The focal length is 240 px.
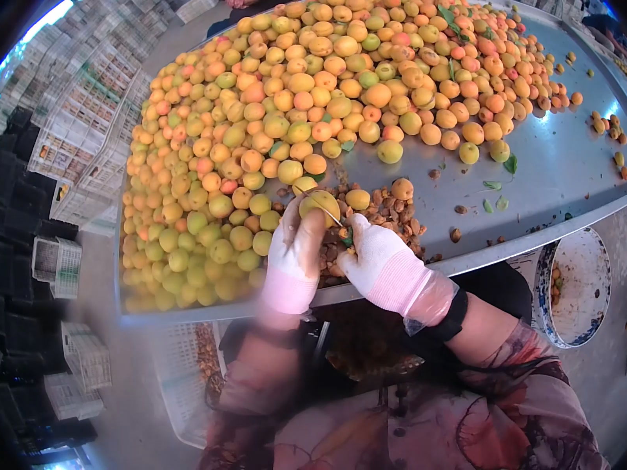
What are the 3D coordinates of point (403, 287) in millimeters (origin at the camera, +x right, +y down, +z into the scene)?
(90, 53, 228)

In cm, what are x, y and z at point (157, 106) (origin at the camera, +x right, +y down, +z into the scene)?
(-41.6, -34.3, 47.5)

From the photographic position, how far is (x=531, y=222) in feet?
1.048

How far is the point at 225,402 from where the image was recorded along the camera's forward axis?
9.78 inches

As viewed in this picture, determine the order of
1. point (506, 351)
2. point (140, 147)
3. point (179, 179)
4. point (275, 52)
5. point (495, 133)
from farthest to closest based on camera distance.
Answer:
point (140, 147) → point (179, 179) → point (275, 52) → point (495, 133) → point (506, 351)

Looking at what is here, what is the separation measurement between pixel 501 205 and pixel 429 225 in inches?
6.29

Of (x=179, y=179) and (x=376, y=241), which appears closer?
(x=376, y=241)

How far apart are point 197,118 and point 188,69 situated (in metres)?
0.141

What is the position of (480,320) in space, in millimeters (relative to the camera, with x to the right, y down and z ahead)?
(179, 91, 202)

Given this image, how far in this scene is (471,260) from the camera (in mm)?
300

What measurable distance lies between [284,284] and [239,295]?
0.195 meters

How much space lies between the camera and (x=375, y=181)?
1.404ft

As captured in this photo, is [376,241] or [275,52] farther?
[275,52]

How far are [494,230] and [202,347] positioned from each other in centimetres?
104.0

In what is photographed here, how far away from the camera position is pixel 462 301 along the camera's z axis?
220 millimetres

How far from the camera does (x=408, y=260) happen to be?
23.8 cm

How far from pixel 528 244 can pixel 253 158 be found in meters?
0.510

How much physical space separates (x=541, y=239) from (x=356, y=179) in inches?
14.15

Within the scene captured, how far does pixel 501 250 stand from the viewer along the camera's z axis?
0.955 feet

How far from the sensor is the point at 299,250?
9.83 inches

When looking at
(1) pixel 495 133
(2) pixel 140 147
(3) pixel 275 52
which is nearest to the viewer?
(1) pixel 495 133

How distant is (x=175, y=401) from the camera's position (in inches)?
24.22

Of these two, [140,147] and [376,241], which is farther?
[140,147]
